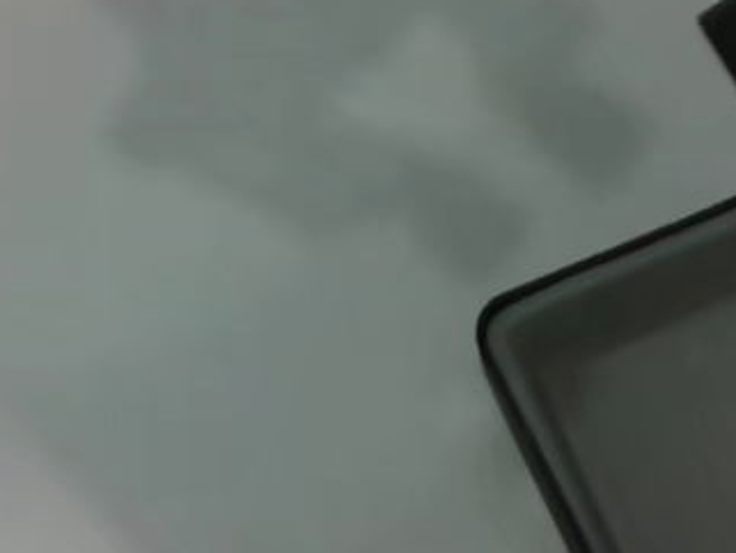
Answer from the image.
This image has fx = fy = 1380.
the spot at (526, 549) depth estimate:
8.5 in.
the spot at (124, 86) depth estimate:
10.2 in.
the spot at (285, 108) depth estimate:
9.9 in.
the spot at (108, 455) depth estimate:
9.1 in.
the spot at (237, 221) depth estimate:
9.6 in.
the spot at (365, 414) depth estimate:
9.0 in.
